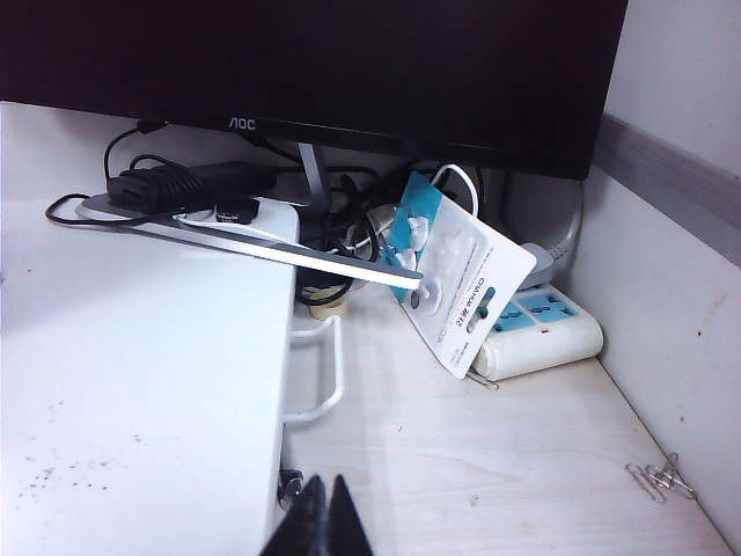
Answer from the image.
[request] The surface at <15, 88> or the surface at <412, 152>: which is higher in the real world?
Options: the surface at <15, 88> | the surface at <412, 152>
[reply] the surface at <15, 88>
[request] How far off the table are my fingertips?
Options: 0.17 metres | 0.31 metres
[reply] 0.17 metres
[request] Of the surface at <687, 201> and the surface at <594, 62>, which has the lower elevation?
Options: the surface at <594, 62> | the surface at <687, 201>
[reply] the surface at <687, 201>
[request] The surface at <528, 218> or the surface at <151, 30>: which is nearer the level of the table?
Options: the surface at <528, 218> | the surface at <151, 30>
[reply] the surface at <528, 218>
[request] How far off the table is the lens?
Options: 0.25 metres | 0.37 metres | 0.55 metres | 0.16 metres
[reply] 0.25 metres
